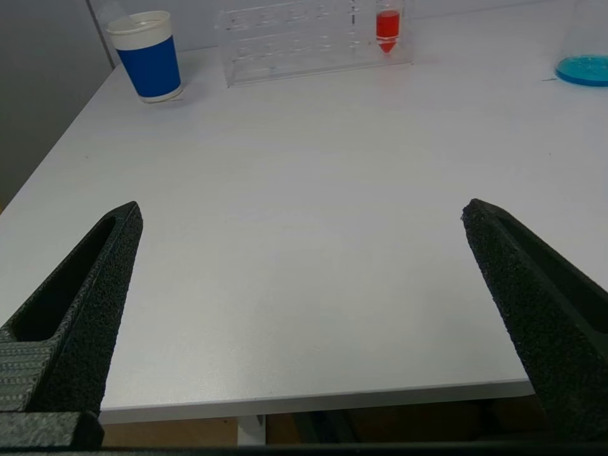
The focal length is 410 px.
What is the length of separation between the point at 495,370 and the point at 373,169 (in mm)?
196

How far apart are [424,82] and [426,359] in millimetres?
359

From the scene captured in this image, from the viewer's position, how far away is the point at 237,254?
0.305 m

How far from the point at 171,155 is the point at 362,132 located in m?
0.199

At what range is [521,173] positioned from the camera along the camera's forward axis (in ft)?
1.127

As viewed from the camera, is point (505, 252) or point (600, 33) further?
point (600, 33)

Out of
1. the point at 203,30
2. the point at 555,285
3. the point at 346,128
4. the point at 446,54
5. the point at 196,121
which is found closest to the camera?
the point at 555,285

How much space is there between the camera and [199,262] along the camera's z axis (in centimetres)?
30.3

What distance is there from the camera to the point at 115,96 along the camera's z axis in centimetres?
55.6

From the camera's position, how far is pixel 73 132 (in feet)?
1.593

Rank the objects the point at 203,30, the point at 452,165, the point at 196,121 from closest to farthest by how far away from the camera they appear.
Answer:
the point at 452,165
the point at 196,121
the point at 203,30

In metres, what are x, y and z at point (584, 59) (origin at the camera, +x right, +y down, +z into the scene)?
(0.306, -0.185, 0.464)

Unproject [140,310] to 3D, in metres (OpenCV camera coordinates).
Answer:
(-0.113, 0.057, 0.276)

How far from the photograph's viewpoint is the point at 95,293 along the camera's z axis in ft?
0.283

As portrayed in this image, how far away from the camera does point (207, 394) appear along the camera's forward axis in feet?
0.746

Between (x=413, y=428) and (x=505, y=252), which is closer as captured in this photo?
(x=505, y=252)

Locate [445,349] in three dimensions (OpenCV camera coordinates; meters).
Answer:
(0.079, 0.068, 0.235)

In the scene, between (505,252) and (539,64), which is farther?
(539,64)

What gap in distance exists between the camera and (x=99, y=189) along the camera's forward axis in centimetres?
38.7

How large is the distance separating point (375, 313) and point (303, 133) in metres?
0.233

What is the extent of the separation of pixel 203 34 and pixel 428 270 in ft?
1.882

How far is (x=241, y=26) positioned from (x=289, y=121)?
0.279m

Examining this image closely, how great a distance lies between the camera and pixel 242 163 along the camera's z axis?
0.396 m
